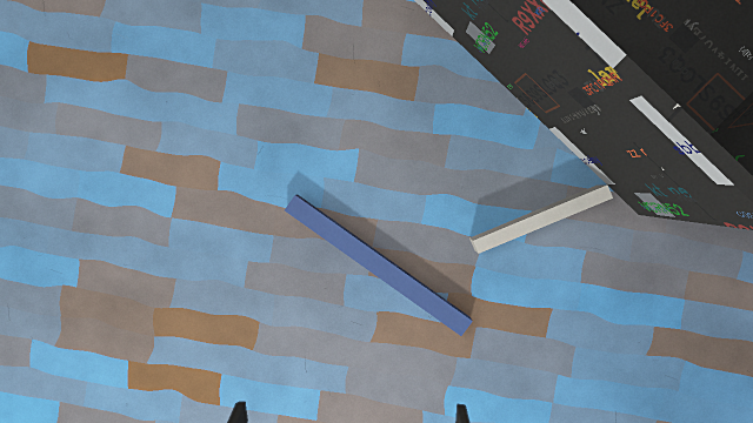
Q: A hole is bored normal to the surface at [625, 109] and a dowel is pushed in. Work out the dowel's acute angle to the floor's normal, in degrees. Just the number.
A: 90
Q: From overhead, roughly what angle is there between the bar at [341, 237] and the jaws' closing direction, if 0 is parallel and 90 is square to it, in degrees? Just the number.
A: 35
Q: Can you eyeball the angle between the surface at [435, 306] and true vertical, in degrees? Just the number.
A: 89
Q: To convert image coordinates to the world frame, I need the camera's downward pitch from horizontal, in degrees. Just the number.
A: 86
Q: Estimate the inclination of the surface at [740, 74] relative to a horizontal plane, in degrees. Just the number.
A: 0
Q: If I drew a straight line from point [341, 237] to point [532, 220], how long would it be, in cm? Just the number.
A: 13.3
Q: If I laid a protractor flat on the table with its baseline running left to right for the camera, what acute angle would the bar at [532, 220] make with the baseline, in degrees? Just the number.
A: 23
